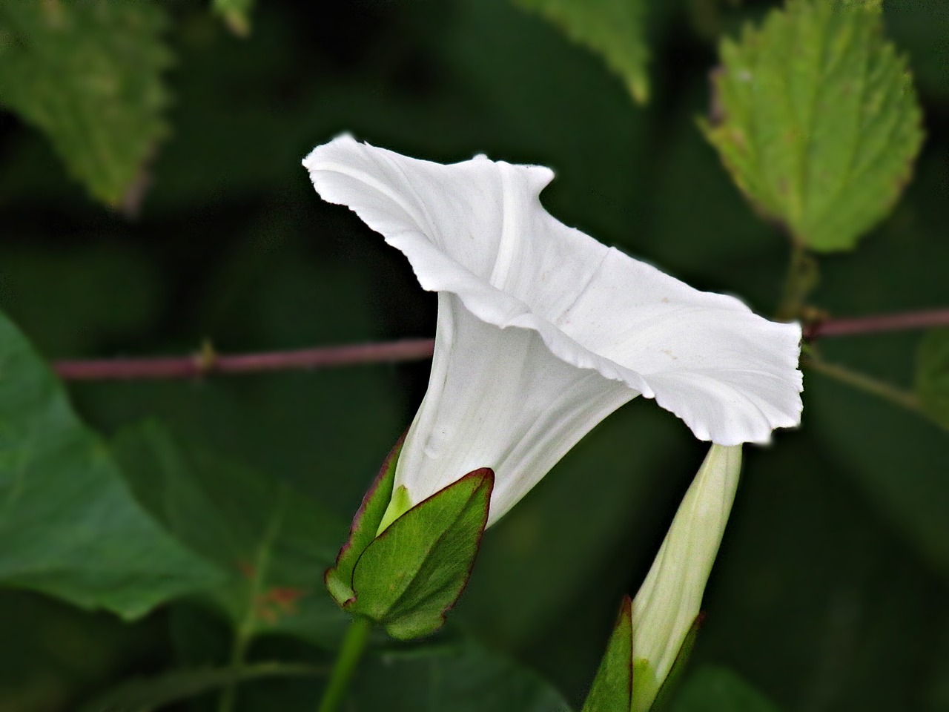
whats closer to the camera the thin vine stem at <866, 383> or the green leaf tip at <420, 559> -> The green leaf tip.
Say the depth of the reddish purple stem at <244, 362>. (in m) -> About 0.203 meters from the camera.
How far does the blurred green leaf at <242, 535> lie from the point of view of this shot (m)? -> About 0.208 meters.
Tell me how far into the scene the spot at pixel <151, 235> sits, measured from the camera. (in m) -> Depth: 0.275 meters.
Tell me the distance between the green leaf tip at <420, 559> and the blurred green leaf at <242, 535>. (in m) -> About 0.059 meters apart.
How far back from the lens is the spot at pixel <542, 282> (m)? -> Maybe 0.170 meters.
